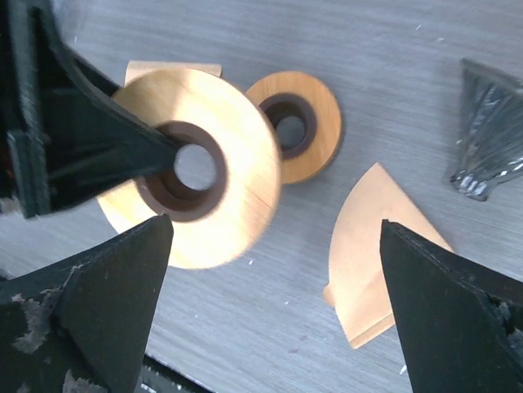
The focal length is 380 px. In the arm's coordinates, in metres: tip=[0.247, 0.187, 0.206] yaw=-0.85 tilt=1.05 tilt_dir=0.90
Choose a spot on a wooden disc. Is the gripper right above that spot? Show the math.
Wooden disc: at (290, 95)
Where the gripper would land: (344, 233)
Error right in the image ≈ -0.040 m
Error up in the image ≈ 0.121 m
Image right, in the arm's axes = (cos(yaw), sin(yaw)) = (cos(-0.85), sin(-0.85)) = (0.660, -0.751)
Image up, in the arm's axes = (-sin(yaw), cos(yaw)) = (0.751, 0.660)
Move = error right × image right + error up × image up = -0.040 × (0.660, -0.751) + 0.121 × (0.751, 0.660) = (0.064, 0.110) m
Goal = tip + move = (0.247, 0.187) + (0.064, 0.110) = (0.311, 0.297) m
Distance to move = √(0.064² + 0.110²) = 0.127 m
Lined up (within 0.02 m)? 0.127 ≥ 0.02, so no
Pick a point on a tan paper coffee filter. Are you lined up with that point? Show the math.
Tan paper coffee filter: at (377, 202)
Where the gripper would land: (344, 233)
Error right in the image ≈ 0.029 m
Error up in the image ≈ 0.027 m
Image right, in the arm's axes = (cos(yaw), sin(yaw)) = (cos(-0.85), sin(-0.85)) = (0.660, -0.751)
Image up, in the arm's axes = (-sin(yaw), cos(yaw)) = (0.751, 0.660)
Move = error right × image right + error up × image up = 0.029 × (0.660, -0.751) + 0.027 × (0.751, 0.660) = (0.039, -0.004) m
Goal = tip + move = (0.247, 0.187) + (0.039, -0.004) = (0.286, 0.183) m
Distance to move = √(0.039² + (-0.004)²) = 0.039 m
Lined up (within 0.02 m)? 0.039 ≥ 0.02, so no
